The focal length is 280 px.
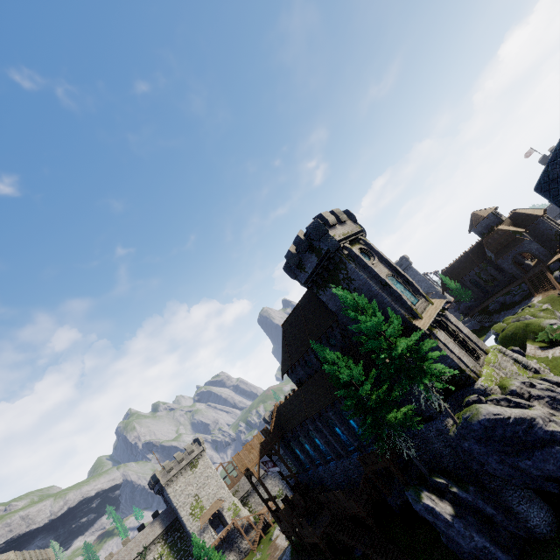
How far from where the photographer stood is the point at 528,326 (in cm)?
3400

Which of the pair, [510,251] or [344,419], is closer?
[344,419]

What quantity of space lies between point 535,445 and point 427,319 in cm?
1074

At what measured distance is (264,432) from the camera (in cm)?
3812

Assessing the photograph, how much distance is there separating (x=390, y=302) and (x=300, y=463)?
2891 cm

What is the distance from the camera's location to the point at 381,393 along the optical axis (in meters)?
22.8

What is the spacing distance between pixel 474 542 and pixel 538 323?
26.0 meters

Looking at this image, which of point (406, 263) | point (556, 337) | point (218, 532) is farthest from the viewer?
point (406, 263)

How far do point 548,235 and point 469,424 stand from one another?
47.7 m

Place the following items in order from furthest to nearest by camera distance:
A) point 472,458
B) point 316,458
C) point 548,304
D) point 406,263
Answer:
point 406,263 → point 548,304 → point 316,458 → point 472,458

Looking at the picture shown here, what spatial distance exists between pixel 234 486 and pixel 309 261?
60.0 meters

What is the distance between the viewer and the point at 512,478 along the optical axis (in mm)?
18562

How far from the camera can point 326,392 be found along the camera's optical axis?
3152cm

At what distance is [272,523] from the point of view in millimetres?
56469

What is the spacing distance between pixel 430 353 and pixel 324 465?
79.0 feet

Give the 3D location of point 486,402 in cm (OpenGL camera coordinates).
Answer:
(1506, -895, -2038)

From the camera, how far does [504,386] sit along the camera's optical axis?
71.4ft

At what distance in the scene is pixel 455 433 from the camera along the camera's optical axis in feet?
64.2

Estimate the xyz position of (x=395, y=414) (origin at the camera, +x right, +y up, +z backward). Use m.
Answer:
(9.24, -10.79, -22.48)

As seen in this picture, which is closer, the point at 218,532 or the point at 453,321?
the point at 453,321

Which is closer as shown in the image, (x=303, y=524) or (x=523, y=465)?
(x=523, y=465)

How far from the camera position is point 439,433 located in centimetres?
2294

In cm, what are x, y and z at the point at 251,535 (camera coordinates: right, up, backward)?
(-576, -5182, -5669)
